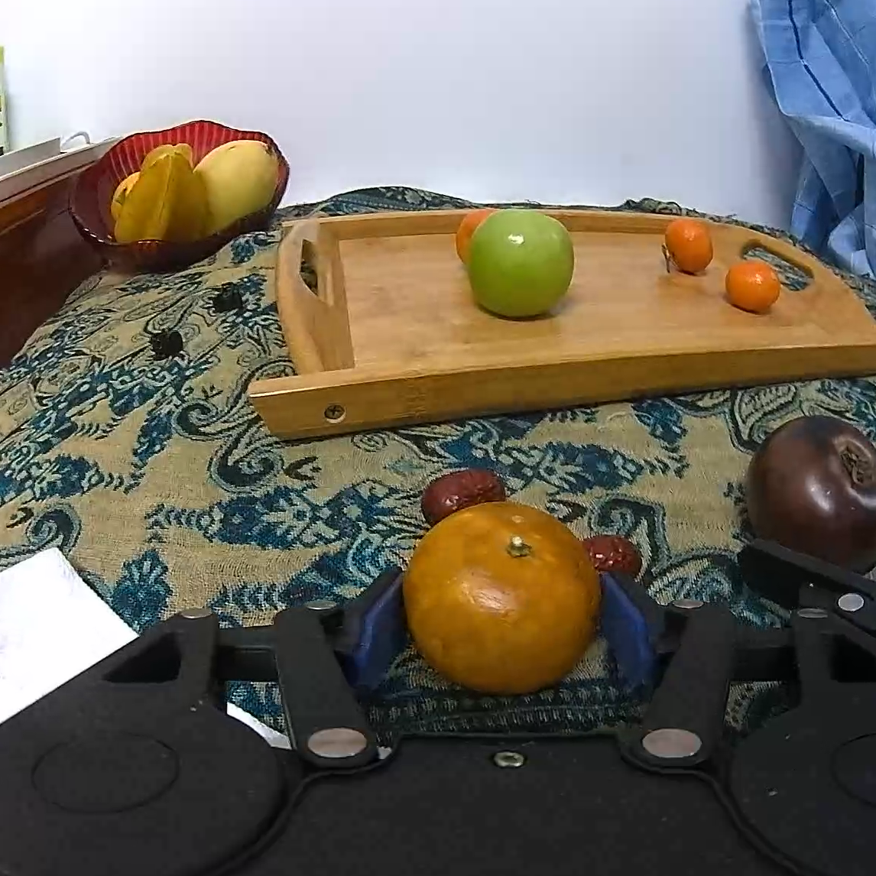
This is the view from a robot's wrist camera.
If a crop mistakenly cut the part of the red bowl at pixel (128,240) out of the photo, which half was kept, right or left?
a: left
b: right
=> b
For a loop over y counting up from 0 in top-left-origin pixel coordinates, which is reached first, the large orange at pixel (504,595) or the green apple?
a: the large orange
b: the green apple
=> b
